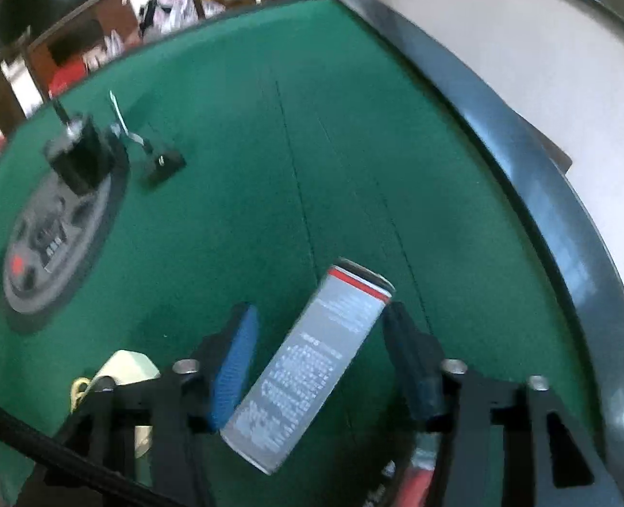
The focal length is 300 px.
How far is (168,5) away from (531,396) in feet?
6.033

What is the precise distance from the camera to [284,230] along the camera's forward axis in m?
0.175

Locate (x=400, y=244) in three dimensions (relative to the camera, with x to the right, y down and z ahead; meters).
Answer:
(0.049, -0.005, 0.161)

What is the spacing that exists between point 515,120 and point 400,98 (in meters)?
0.104

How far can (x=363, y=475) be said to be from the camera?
11.0 centimetres

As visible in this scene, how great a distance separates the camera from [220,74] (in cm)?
27.9

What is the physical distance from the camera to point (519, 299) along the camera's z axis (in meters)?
0.136

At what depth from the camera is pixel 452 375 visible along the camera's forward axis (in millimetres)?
72

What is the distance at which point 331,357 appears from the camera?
0.372 feet

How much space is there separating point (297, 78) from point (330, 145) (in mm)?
107

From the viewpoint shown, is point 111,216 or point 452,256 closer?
point 452,256

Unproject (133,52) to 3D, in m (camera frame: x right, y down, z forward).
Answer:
(-0.354, -0.386, 0.405)

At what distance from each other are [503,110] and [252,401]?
0.276m

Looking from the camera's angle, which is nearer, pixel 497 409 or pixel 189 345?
pixel 497 409

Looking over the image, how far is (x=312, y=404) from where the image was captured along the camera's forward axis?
0.105m

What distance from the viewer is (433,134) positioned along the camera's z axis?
19.6cm

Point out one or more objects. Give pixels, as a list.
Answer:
- red band (360, 284)

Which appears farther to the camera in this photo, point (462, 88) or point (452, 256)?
point (462, 88)
